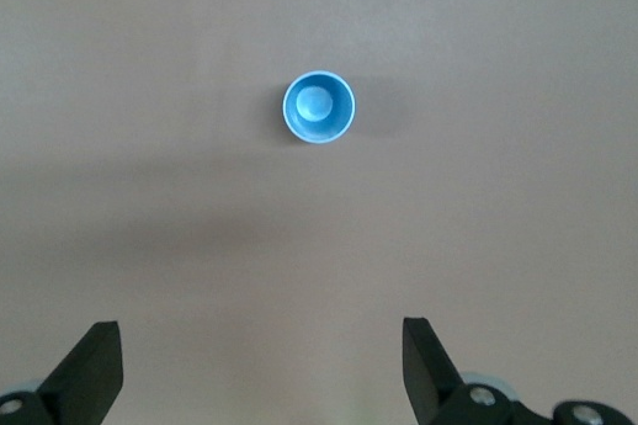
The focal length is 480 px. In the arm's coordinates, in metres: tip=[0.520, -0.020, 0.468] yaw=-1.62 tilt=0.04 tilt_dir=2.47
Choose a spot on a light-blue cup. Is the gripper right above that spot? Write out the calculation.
Light-blue cup: at (319, 105)
Where the gripper would land: (290, 144)
Gap right in the image: about 0.036 m
Gap up in the image: about 0.055 m
Image right, in the arm's axes = (cos(yaw), sin(yaw)) = (cos(-1.62), sin(-1.62)) = (-0.049, -0.999)
Image up, in the arm's axes = (-sin(yaw), cos(yaw)) = (0.999, -0.049)
Move = gap right * image right + gap up * image up = 0.036 * (-0.049, -0.999) + 0.055 * (0.999, -0.049) = (0.053, -0.039) m
Goal = tip + move = (0.520, -0.020) + (0.053, -0.039) = (0.573, -0.059) m
Distance to move = sqrt(0.053^2 + (-0.039)^2) = 0.066 m
Lined up (within 0.02 m)? 0.066 >= 0.02, so no
